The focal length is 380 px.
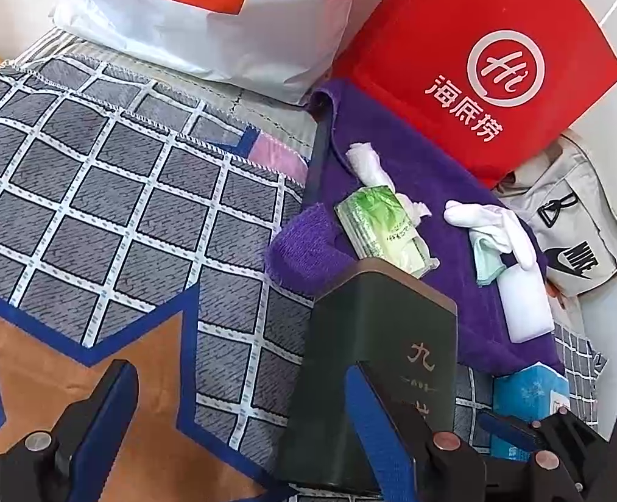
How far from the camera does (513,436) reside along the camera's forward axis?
8.53 inches

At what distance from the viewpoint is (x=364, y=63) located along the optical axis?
329 mm

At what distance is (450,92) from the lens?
1.085 ft

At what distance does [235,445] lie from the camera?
17.1 centimetres

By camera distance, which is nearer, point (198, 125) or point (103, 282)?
point (103, 282)

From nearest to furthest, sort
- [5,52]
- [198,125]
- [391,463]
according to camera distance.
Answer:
1. [391,463]
2. [198,125]
3. [5,52]

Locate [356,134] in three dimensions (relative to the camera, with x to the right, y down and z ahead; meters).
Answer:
(0.048, -0.111, 0.346)

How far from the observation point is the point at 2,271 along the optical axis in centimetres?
14.0

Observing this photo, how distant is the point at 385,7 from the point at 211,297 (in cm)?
32.9

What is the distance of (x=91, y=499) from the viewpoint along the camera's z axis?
58 millimetres

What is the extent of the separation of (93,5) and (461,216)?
39.0 centimetres

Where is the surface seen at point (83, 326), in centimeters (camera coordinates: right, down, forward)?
(-10.8, 3.7, 15.6)

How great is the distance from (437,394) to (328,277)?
93 mm

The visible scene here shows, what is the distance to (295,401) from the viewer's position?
19.9cm

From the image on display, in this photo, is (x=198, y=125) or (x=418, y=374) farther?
(x=198, y=125)

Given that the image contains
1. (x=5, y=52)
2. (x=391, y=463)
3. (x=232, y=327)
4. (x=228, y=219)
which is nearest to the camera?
(x=391, y=463)

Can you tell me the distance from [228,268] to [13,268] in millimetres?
122

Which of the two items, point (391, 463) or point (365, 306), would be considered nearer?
point (391, 463)

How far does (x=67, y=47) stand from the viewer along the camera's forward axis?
0.734ft

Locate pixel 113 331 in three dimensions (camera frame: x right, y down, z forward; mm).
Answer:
(-95, 40, 164)

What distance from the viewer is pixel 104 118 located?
8.38 inches

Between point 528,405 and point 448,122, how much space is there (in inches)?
11.05
